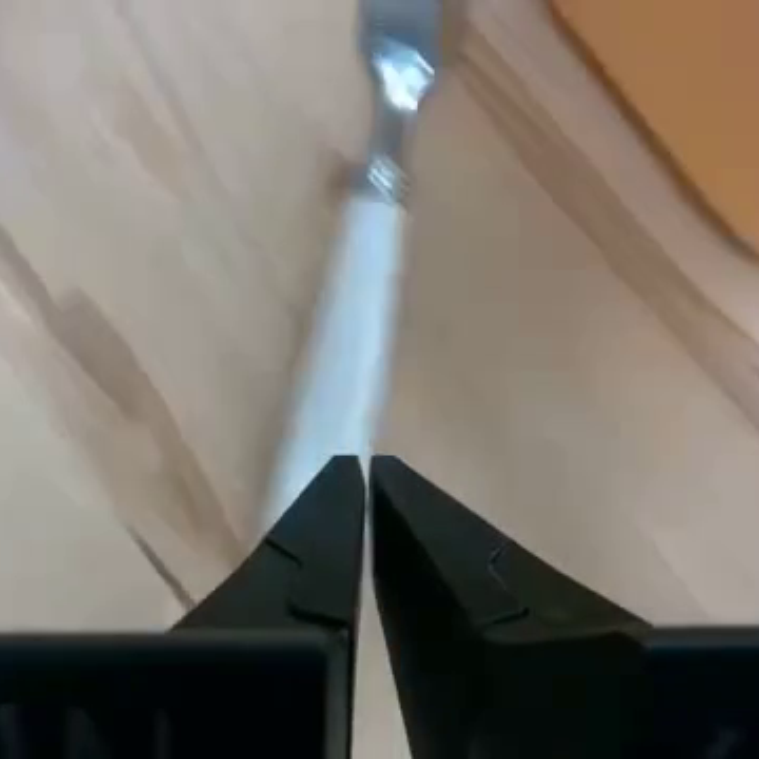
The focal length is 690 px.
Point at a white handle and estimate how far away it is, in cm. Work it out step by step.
Pixel: (346, 361)
Edge pixels: (304, 362), (385, 383)
Span in pixels = √((385 − 304)² + (383 − 362)²) = 84 px
True span ≈ 1.8 cm
Depth = focal length × true span / span in pixels = 690 × 1.8 / 84 = 14.8 cm
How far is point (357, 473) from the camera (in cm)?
9.9
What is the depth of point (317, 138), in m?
0.152
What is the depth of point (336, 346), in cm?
14.3
